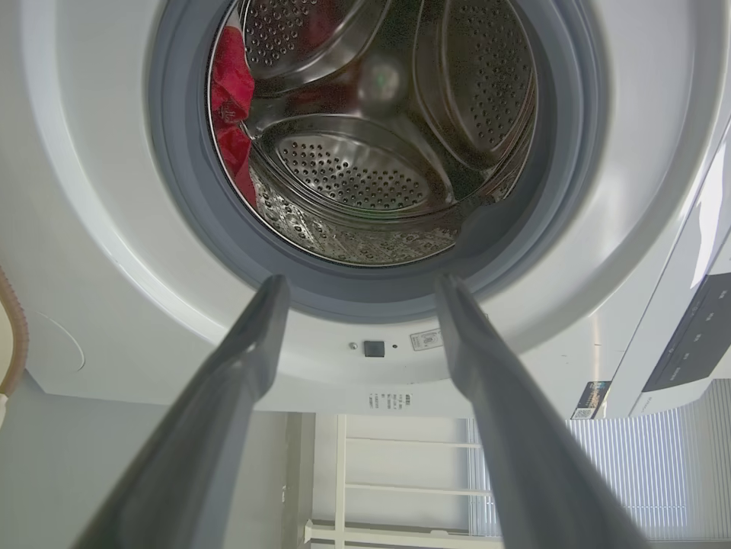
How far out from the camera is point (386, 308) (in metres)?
0.373

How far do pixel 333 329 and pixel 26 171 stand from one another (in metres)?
0.306

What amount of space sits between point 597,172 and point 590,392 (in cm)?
23.4

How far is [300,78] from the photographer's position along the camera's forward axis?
0.658 m

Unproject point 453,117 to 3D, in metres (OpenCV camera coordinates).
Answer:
(0.157, -0.281, 0.657)

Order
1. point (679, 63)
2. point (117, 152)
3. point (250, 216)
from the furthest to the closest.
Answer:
1. point (250, 216)
2. point (117, 152)
3. point (679, 63)

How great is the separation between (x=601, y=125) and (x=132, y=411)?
32.08 inches

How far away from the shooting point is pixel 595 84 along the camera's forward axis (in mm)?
248

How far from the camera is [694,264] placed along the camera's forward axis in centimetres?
30.2

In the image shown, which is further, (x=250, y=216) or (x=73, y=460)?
(x=73, y=460)

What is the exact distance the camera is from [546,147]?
0.278m

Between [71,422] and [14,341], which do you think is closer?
[14,341]

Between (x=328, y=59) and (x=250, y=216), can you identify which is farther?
(x=328, y=59)

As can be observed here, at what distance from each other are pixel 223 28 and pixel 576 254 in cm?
37.3

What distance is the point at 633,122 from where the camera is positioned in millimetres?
257

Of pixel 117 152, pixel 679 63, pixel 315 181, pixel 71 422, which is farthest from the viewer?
pixel 315 181

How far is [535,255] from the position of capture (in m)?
0.322

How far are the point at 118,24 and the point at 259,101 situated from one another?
1.436 ft

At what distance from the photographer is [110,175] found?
12.67 inches

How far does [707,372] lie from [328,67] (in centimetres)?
68.4

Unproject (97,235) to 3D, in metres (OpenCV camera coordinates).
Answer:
(-0.244, -0.036, 0.337)

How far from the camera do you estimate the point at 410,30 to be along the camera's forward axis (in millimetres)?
596

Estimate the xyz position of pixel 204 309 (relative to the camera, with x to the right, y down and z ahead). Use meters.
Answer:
(-0.167, 0.037, 0.393)
